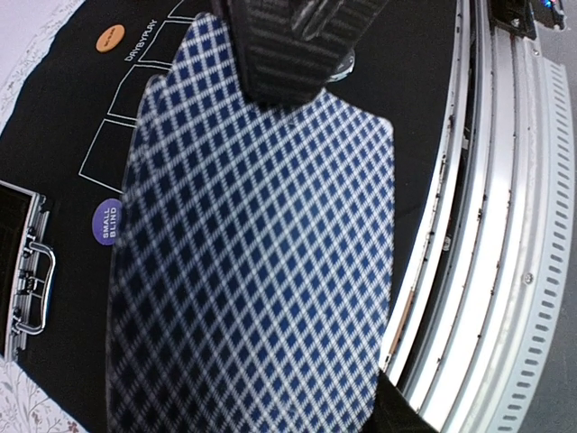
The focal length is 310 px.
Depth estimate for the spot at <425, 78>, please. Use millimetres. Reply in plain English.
The distance from the camera to the spot at <425, 78> is 264 millimetres.
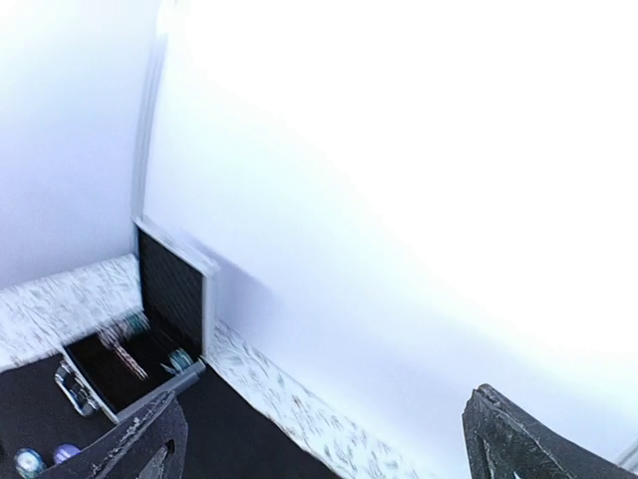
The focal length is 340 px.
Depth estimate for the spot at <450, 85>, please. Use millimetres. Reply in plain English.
The distance from the camera to the spot at <450, 85> is 385 millimetres.
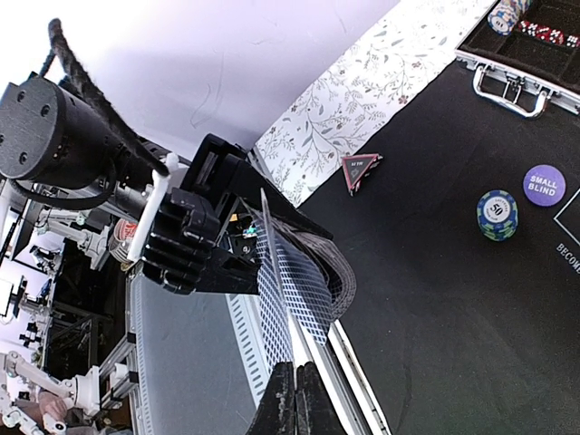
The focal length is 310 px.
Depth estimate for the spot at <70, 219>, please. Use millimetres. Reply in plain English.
The distance from the camera to the spot at <70, 219> is 1078 millimetres.
